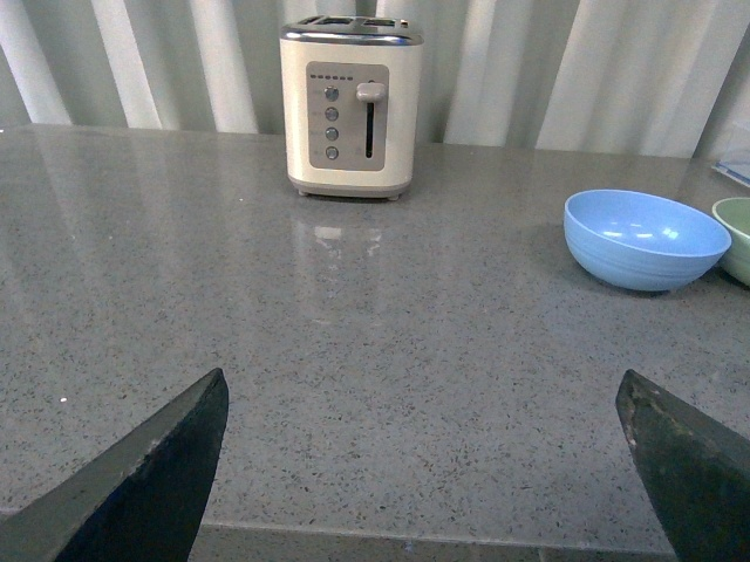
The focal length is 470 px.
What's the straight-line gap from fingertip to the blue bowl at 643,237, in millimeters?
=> about 437 mm
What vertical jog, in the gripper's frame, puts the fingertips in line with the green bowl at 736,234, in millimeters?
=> down: 88 mm
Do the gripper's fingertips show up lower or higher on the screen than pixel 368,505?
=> higher
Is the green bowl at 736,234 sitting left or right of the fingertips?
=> right
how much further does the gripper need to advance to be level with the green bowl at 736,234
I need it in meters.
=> about 0.28 m
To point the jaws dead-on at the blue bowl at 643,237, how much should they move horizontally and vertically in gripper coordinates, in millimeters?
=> right: 254 mm / down: 114 mm
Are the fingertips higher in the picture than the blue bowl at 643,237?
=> no
